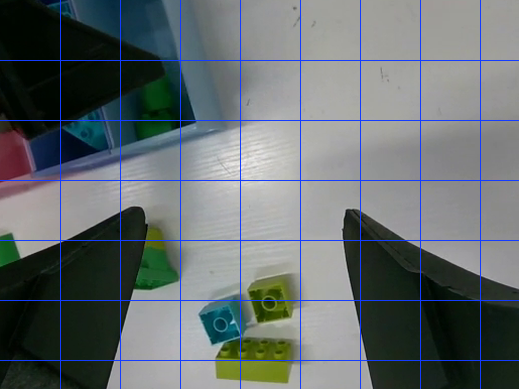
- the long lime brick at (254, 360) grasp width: 4 cm
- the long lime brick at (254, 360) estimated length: 7 cm
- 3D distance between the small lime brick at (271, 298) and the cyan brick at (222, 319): 5 cm
